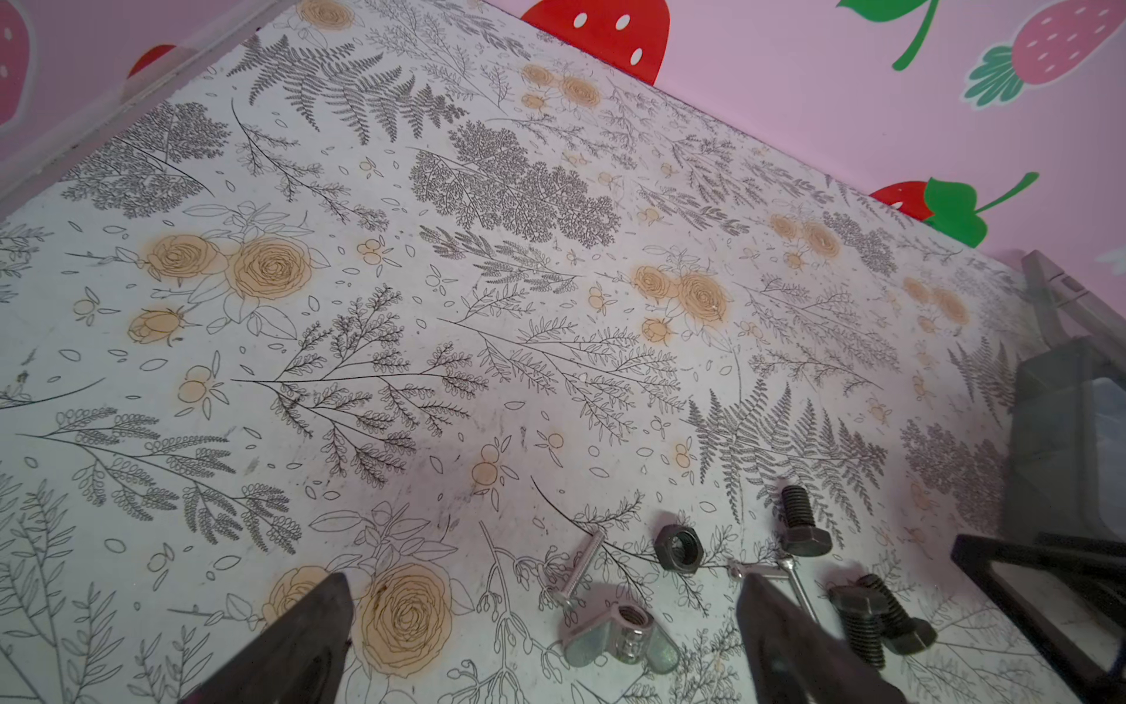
Operator: Seen by the camera, which item is not farther right, the silver screw seen at <560, 595> or the black bolt seen at <807, 541>?
Robot: the silver screw
Operator: To set a block down between the silver screw seen at <560, 595> and the black bolt seen at <807, 541> in the image, which side of the silver screw seen at <560, 595> should it go on, left or right?
Robot: right
